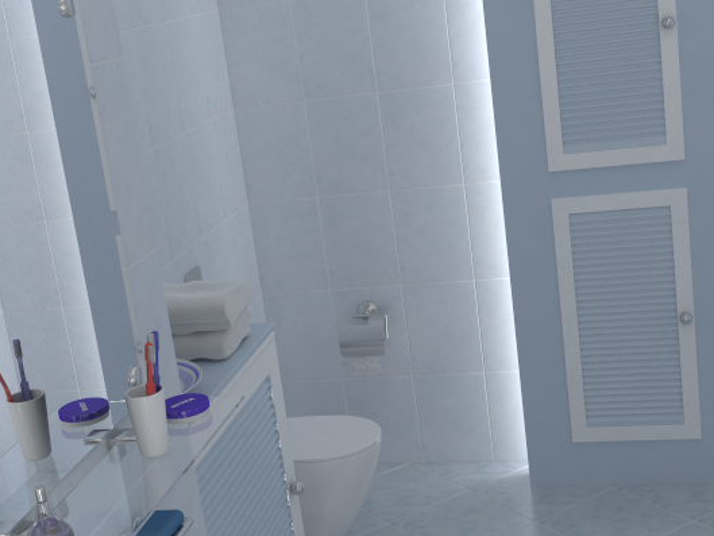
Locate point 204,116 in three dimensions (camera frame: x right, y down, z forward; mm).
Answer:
(-487, -482, 3802)

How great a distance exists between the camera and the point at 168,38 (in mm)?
3547

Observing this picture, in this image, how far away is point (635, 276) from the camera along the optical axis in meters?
3.76

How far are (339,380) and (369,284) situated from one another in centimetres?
38

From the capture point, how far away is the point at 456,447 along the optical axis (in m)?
4.26

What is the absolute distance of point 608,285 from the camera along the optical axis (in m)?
3.79

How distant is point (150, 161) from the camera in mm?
3351

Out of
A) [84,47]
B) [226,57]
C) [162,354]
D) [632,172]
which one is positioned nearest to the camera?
[84,47]

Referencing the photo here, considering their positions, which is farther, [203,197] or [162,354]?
[203,197]

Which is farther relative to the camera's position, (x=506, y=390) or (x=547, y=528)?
(x=506, y=390)

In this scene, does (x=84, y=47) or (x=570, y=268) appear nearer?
(x=84, y=47)

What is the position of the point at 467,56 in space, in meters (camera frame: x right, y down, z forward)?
(0.35, -0.68, 3.88)

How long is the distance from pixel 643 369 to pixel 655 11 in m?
1.11

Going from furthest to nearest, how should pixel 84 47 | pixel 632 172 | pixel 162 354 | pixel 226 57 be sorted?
pixel 226 57
pixel 632 172
pixel 162 354
pixel 84 47

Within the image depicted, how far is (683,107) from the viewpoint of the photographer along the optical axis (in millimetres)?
3597

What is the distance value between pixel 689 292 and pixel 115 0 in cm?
192

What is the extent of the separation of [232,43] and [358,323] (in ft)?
3.46

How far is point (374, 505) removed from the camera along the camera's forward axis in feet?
13.2

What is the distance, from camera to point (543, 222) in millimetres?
3775

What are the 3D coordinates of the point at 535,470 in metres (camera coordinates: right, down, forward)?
(0.59, 0.67, 4.01)

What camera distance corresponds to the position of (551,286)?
3828mm

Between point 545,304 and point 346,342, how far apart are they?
692 millimetres

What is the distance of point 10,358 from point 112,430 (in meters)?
0.33
